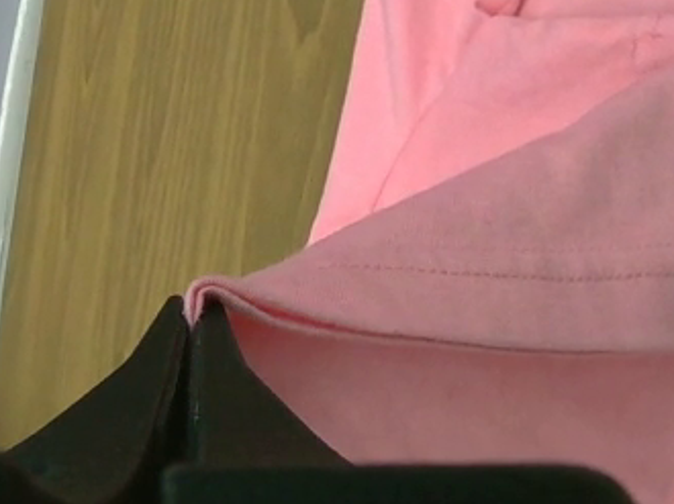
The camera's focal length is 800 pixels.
Q1. Okay, the pink t-shirt @ 550,268 versus the point at 66,439: which one's closer to the camera?
A. the pink t-shirt @ 550,268 B. the point at 66,439
A1. B

Q2. Identify whichever of the point at 64,196 and the point at 188,378 lies farther from the camera.
A. the point at 64,196 B. the point at 188,378
A2. A

Q3. For my depth test, please say which of the point at 329,311 and the point at 213,400 is the farther object.
A. the point at 329,311 B. the point at 213,400
A3. A

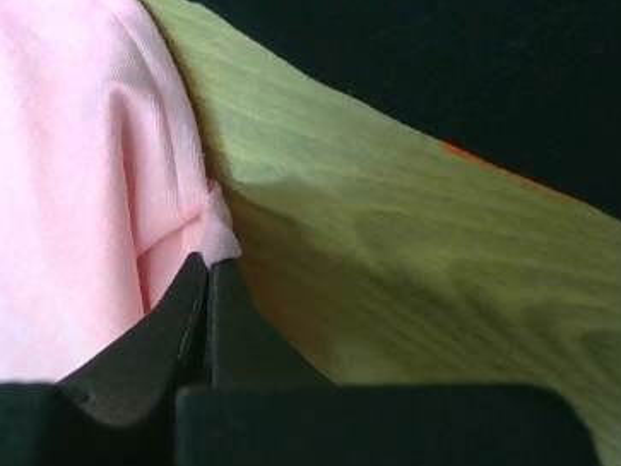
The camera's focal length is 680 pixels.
Q4. Okay, the point at 218,156 versus the point at 575,62: which one's closer to the camera?
A. the point at 218,156 B. the point at 575,62
A4. B

Q5. Identify whichever of the point at 269,216 and the point at 498,158 lies farther from the camera.
A. the point at 498,158 B. the point at 269,216
A5. B

Q6. For my depth test, please say which of the point at 16,374 and the point at 558,124 is the farther object.
A. the point at 558,124 B. the point at 16,374
A6. B

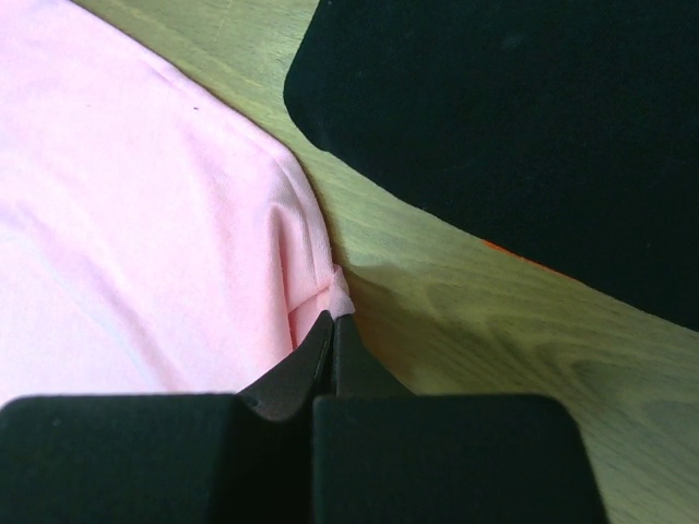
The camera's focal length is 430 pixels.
Q7. Okay, the point at 157,190 versus the point at 257,173: which one's closer to the camera?
A. the point at 157,190 B. the point at 257,173
A7. B

Q8. Identify whichever of the point at 383,358 and the point at 91,70 lies farther from the camera.
A. the point at 383,358 B. the point at 91,70
A8. B

Q9. For my depth test, please say which of the point at 262,214 and the point at 376,74 is the farther object.
A. the point at 262,214 B. the point at 376,74
A9. A

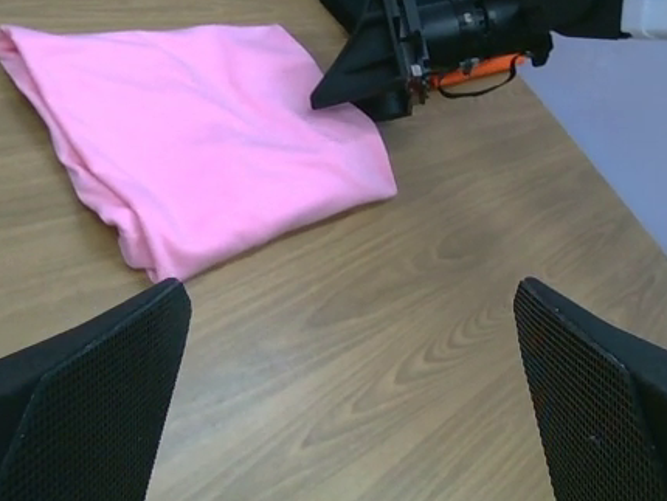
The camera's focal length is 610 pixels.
Q10. Okay, the point at 238,89 versus the point at 75,199: which one's closer to the camera?
A. the point at 75,199 B. the point at 238,89
A10. A

Q11. Identify whichever of the point at 481,145 and the folded salmon-pink cloth t-shirt @ 207,140 lies farther from the camera.
A. the folded salmon-pink cloth t-shirt @ 207,140 B. the point at 481,145
A11. B

Q12. For my depth test, please say which of the point at 165,340 and the point at 388,81 is the farther object.
A. the point at 165,340 B. the point at 388,81
A12. B

